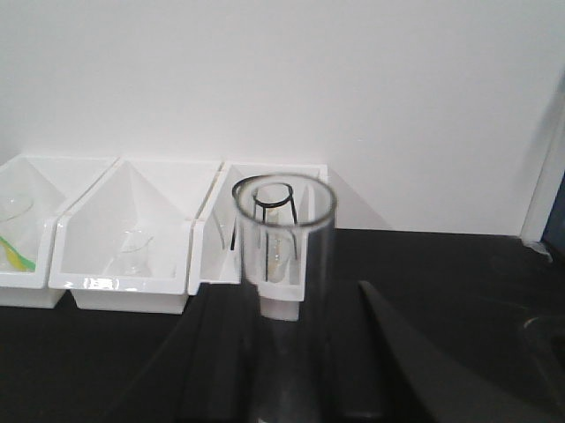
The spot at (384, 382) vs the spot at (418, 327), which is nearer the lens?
The spot at (384, 382)

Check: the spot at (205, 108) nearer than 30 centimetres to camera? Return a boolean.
False

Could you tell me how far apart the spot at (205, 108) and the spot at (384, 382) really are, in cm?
58.8 centimetres

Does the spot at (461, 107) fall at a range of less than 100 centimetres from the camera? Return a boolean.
True

